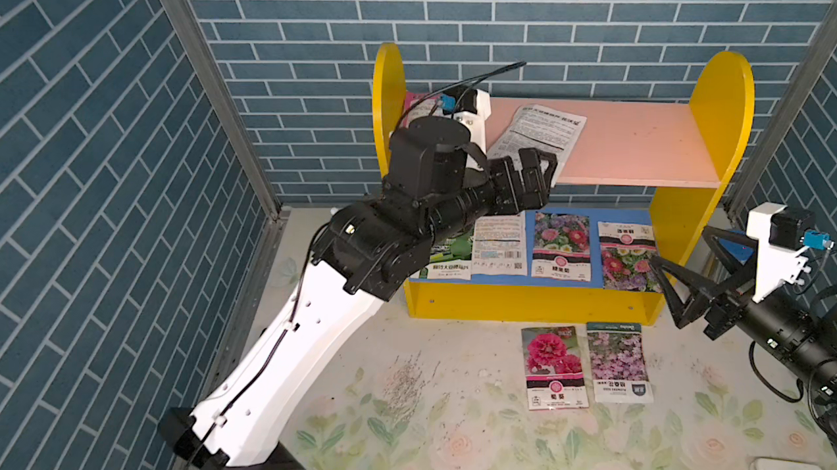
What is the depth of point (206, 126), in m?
0.993
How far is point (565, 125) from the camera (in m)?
0.781
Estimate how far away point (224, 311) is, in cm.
105.4
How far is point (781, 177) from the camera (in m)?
1.086
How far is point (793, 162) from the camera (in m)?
1.048
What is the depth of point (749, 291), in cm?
47.3
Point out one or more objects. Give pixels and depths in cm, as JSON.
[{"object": "purple flower seed packet", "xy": [616, 350], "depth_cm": 96.4}, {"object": "magenta hollyhock seed packet", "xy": [551, 353], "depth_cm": 97.2}, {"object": "red zinnia seed packet", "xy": [629, 254], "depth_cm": 95.3}, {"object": "mixed flower seed packet", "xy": [560, 242], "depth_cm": 96.8}]
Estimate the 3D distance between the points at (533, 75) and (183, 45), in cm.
66.9
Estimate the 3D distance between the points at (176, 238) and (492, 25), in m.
0.705
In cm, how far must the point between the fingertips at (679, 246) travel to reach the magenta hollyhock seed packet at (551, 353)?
47.2
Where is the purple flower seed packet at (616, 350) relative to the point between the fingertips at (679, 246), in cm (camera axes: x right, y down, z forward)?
3.6, 20.5, 40.2
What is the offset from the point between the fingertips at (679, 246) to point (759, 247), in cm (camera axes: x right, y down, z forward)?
3.4, 0.1, -10.5
